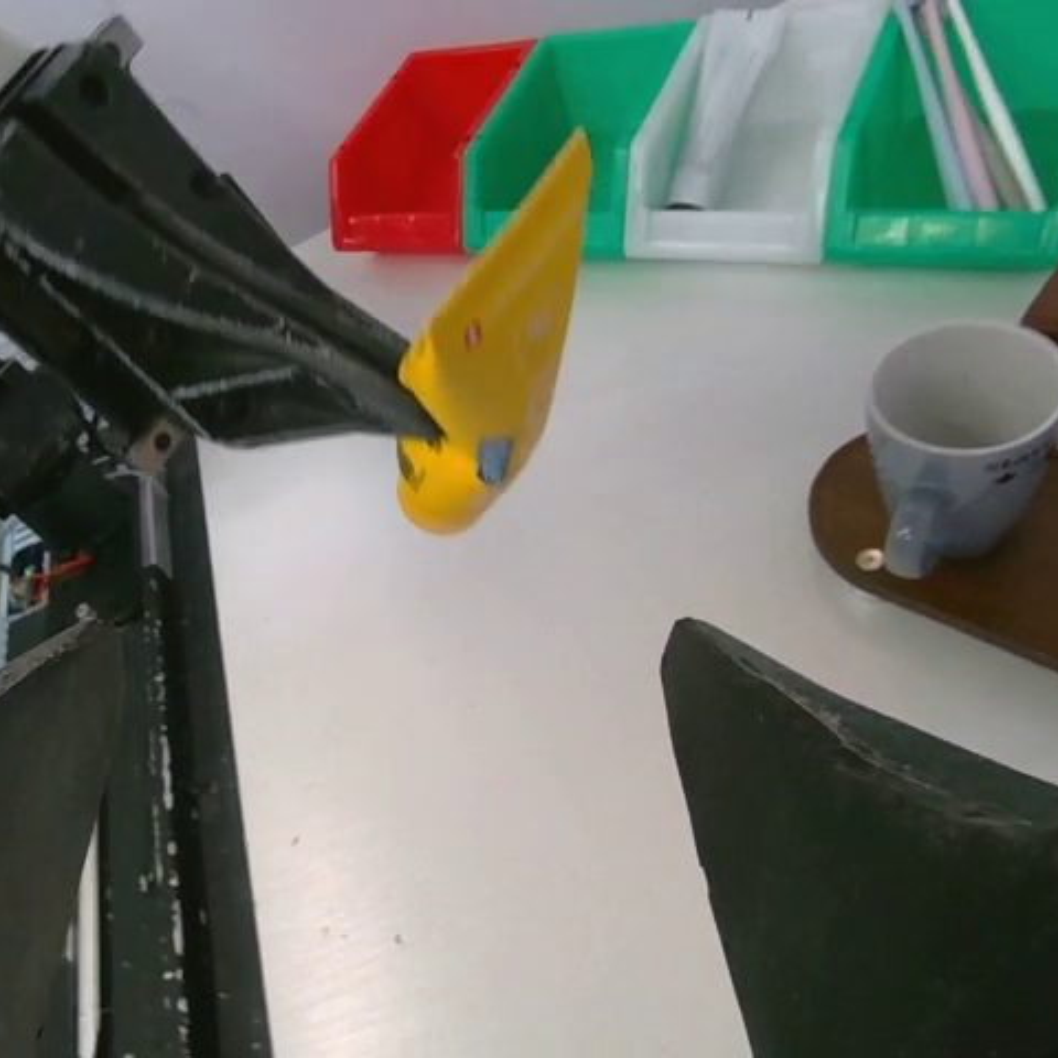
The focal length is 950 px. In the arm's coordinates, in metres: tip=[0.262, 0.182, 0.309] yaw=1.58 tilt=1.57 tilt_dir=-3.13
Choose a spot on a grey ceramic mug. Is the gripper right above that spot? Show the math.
Grey ceramic mug: pixel (970, 386)
Spot straight below the gripper: (698, 1023)
Gap right in the image ≈ 0.163 m
Gap up in the image ≈ 0.204 m
Image right, in the arm's axes = (cos(yaw), sin(yaw)) = (cos(1.58), sin(1.58)) = (-0.009, 1.000)
Image up, in the arm's axes = (-sin(yaw), cos(yaw)) = (-1.000, -0.009)
Move = gap right · image right + gap up · image up = 0.163 · (-0.009, 1.000) + 0.204 · (-1.000, -0.009) = (-0.205, 0.161) m
Target = tip + move = (0.262, 0.182) + (-0.205, 0.161) = (0.057, 0.343) m
Length of the move = √((-0.205)² + 0.161²) = 0.261 m
Lined up (within 0.02 m)? 0.261 ≥ 0.02, so no
